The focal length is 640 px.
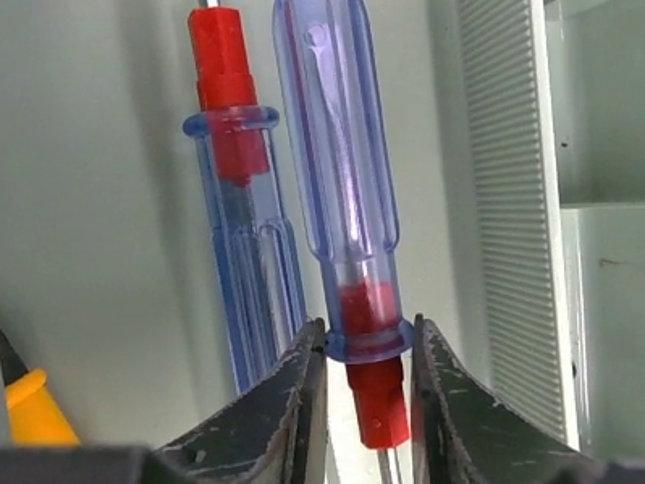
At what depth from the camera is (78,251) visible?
0.531 ft

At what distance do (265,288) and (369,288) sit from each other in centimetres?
3.7

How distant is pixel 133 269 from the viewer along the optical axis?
165 millimetres

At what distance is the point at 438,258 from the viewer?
182 millimetres

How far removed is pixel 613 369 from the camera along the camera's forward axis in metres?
0.332

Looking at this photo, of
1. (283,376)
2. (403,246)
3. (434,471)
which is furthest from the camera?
(403,246)

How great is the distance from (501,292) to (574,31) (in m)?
0.217

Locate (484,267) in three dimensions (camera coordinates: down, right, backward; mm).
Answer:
(8, 47, -180)

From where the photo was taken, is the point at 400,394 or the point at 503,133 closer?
the point at 400,394

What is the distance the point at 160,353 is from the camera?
16.8cm

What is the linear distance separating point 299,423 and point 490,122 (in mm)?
110

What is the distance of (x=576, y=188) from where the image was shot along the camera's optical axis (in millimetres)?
344

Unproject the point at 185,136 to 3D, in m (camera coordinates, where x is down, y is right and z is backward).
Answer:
(-0.027, -0.035, -0.167)

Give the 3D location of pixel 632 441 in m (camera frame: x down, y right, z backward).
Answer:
(0.107, 0.166, -0.322)

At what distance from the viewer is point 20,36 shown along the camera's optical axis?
0.513 ft

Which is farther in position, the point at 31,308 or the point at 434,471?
the point at 31,308

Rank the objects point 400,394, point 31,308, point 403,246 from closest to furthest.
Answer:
point 400,394 → point 31,308 → point 403,246

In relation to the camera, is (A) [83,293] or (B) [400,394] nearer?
(B) [400,394]

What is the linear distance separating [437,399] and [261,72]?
10.7cm

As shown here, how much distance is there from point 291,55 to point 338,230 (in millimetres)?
36

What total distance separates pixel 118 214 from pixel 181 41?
4.7 cm

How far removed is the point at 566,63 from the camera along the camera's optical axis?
0.336 meters

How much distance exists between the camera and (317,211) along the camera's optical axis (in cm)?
13.1
